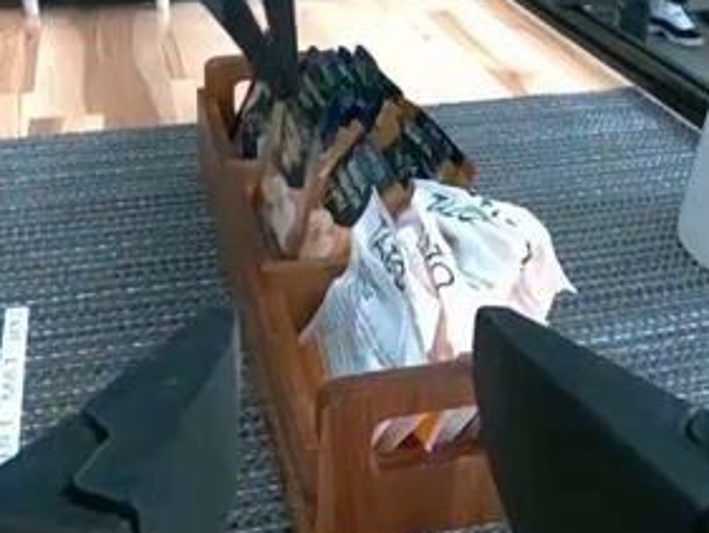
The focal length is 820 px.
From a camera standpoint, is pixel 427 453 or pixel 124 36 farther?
pixel 124 36

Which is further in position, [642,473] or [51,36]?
[51,36]

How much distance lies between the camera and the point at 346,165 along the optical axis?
1.092ft

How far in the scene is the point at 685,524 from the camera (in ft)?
0.21

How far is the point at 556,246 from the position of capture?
402 millimetres

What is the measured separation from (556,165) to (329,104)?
0.16 meters

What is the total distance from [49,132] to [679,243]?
0.35 m

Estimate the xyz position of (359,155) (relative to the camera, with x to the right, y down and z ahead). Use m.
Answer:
(0.001, -0.046, 0.332)

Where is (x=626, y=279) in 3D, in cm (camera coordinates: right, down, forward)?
(12.2, 0.5, 38.2)

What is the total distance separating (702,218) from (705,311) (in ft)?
0.17

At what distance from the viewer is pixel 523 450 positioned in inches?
3.62

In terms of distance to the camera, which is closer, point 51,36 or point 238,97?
point 238,97

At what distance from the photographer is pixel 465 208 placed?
27.5cm

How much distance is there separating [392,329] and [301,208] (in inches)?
4.22

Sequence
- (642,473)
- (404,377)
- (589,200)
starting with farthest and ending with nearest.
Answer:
(589,200) → (404,377) → (642,473)

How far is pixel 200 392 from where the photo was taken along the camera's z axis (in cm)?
7.9

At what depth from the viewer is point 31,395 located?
0.30 meters

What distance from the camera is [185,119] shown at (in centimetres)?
49.3

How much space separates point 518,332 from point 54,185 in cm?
36.9

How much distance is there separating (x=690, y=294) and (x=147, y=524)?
0.35 meters

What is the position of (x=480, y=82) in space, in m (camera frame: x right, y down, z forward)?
(0.086, -0.128, 0.565)

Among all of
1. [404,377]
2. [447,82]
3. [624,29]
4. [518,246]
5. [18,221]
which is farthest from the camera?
[624,29]

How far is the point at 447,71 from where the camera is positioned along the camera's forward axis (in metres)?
0.58
